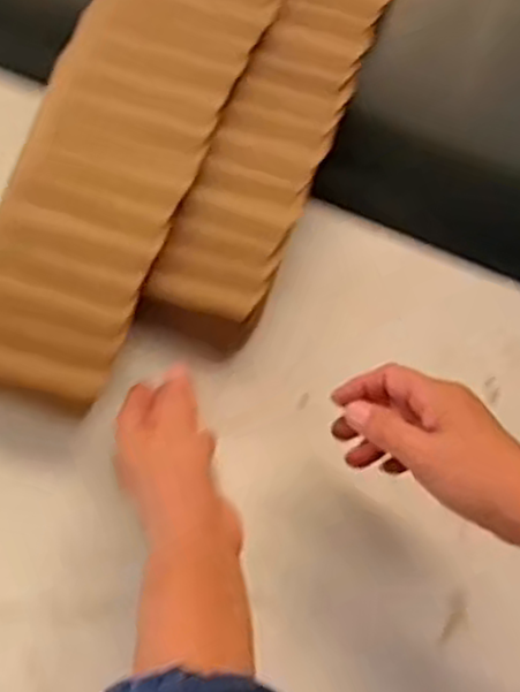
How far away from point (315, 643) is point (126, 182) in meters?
0.347

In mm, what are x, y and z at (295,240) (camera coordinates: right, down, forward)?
(27, -84, 642)

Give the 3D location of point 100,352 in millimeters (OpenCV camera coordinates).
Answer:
(-110, 3, 571)

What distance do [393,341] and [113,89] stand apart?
0.283 m

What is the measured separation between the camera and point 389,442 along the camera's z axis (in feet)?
1.646

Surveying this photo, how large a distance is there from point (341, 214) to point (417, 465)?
234mm

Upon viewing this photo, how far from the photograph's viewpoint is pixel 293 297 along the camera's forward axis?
63.8 centimetres

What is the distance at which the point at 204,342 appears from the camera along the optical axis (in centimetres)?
60.5

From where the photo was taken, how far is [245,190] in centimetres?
59.8

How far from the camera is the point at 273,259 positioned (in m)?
0.600

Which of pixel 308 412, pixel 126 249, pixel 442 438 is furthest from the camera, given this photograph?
pixel 308 412

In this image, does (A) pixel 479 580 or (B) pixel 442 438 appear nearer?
(B) pixel 442 438

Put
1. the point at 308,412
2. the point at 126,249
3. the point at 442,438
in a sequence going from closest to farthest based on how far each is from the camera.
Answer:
the point at 442,438 → the point at 126,249 → the point at 308,412

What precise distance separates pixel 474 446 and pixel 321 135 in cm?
26.3

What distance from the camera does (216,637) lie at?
1.502 ft

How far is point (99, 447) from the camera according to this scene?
0.593 meters

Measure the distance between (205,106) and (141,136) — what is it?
56 millimetres

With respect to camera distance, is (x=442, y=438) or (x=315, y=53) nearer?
(x=442, y=438)

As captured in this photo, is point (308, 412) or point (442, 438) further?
point (308, 412)

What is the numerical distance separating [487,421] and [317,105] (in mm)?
271

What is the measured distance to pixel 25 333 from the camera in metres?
0.562

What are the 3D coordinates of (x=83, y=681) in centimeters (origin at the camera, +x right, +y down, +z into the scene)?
(-11.8, 21.9, 57.5)

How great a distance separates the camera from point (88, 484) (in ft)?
1.929
